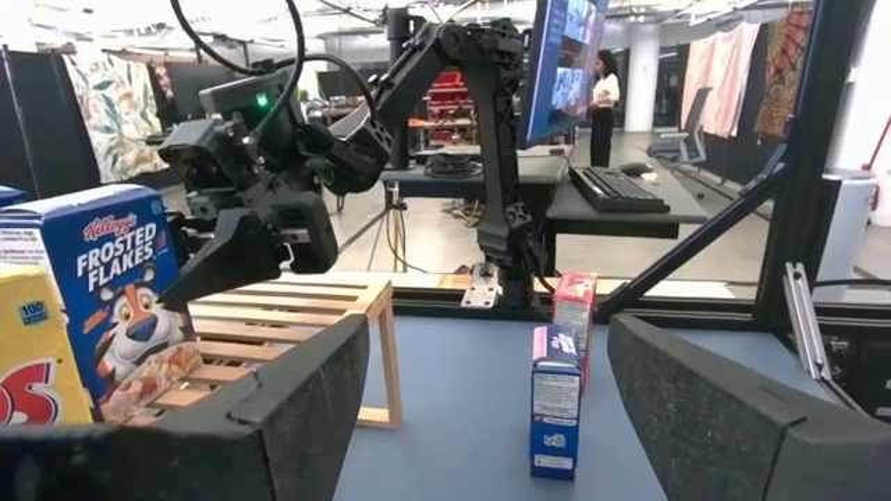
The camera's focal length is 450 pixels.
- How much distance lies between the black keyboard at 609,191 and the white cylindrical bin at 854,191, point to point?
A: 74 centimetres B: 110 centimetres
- A
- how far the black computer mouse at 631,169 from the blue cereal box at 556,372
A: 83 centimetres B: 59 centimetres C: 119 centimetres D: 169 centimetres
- C
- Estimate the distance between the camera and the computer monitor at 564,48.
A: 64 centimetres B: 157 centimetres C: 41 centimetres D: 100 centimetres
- D
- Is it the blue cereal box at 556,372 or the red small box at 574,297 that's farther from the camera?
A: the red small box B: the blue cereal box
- A
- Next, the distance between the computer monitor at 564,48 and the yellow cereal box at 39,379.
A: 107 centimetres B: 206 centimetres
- A
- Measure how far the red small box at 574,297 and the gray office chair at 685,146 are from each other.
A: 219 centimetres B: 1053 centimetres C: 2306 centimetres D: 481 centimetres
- D
